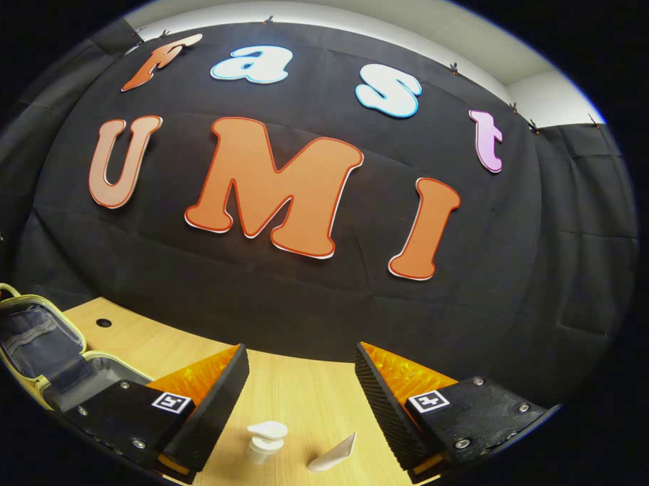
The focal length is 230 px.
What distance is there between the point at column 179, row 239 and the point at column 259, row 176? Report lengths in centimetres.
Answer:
25.1
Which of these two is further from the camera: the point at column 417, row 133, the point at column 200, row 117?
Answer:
point at column 417, row 133
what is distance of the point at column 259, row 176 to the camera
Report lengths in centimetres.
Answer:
45.2
